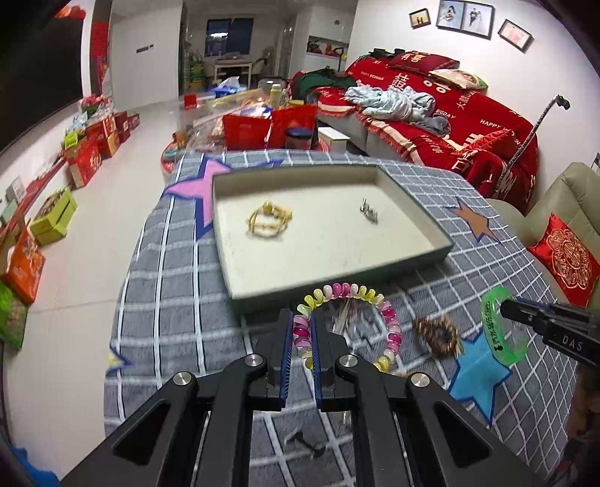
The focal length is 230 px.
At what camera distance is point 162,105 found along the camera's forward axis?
3.033 meters

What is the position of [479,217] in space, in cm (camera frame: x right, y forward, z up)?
(40.5, 41.4, 9.1)

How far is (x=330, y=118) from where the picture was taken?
1863 mm

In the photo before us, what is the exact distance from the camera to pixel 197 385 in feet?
0.202

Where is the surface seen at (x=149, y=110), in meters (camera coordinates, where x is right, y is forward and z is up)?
(-2.690, 2.782, 2.569)

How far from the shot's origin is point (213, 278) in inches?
8.91

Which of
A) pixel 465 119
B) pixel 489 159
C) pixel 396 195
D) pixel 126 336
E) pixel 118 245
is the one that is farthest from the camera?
pixel 465 119

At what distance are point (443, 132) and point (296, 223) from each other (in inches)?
66.07

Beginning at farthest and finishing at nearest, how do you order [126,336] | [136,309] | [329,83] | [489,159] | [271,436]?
[329,83] → [489,159] → [136,309] → [126,336] → [271,436]

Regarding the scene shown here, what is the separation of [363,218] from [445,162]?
3.264ft

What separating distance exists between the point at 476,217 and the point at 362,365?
51.7 cm

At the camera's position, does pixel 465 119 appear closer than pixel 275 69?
Yes

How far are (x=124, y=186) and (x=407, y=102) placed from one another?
209.9 centimetres

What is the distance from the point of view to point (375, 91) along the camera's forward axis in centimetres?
141.2

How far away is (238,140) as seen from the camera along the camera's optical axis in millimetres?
676

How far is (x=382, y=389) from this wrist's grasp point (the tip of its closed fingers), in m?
0.075

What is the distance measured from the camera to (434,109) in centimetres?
138.5

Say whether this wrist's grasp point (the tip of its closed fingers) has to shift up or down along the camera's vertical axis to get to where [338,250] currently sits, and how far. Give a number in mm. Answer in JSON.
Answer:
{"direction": "up", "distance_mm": 42}

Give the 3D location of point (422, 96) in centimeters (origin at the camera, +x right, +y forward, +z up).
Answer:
(97.4, 135.8, 129.7)

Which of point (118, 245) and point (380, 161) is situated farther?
point (118, 245)

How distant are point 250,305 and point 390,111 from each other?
1.582m

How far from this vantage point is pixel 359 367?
72mm

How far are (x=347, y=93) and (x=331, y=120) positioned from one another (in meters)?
0.356

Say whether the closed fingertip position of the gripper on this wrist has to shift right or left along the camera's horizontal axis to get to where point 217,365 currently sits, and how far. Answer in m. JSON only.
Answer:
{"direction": "left", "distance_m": 0.071}

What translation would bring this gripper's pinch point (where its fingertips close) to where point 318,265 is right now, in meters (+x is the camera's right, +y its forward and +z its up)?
(0.017, 0.122, 0.025)

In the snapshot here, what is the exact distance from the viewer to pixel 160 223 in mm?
268
